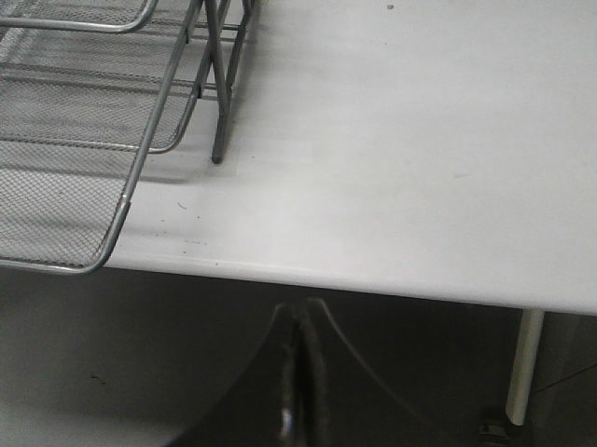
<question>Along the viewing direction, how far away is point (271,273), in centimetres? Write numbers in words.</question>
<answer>forty centimetres</answer>
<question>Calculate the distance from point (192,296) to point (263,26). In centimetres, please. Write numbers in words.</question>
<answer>sixty-eight centimetres</answer>
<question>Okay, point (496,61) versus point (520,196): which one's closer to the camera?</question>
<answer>point (520,196)</answer>
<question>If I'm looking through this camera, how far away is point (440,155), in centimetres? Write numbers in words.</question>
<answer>forty-six centimetres</answer>
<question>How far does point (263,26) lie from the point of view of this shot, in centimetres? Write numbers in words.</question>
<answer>fifty-seven centimetres</answer>
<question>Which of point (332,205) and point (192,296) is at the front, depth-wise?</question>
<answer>point (332,205)</answer>
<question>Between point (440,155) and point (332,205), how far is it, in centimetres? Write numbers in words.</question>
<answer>thirteen centimetres</answer>
